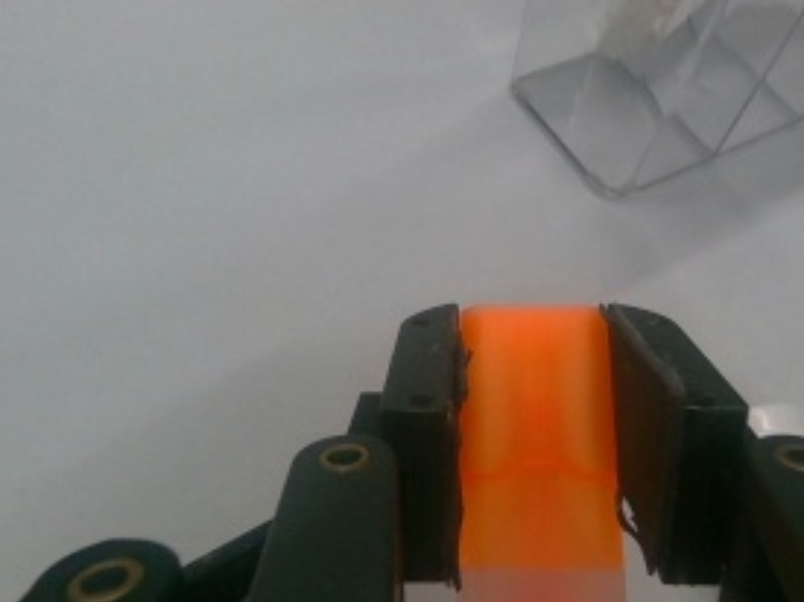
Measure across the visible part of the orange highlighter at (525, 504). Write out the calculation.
True size ≈ 2.0 cm
Edge pixels: (463, 504), (615, 504)
Apparent size = 615 − 463 = 152 px
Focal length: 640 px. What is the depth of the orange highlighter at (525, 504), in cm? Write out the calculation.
Distance from the camera = focal length × true size ÷ apparent size = 640 × 2.0 ÷ 152 = 8.4 cm
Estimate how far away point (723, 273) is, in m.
0.184
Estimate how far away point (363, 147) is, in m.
0.192
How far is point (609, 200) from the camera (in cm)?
19.2
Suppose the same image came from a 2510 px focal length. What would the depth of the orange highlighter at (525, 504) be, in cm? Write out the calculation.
Distance from the camera = focal length × true size ÷ apparent size = 2510 × 2.0 ÷ 152 = 33.0 cm
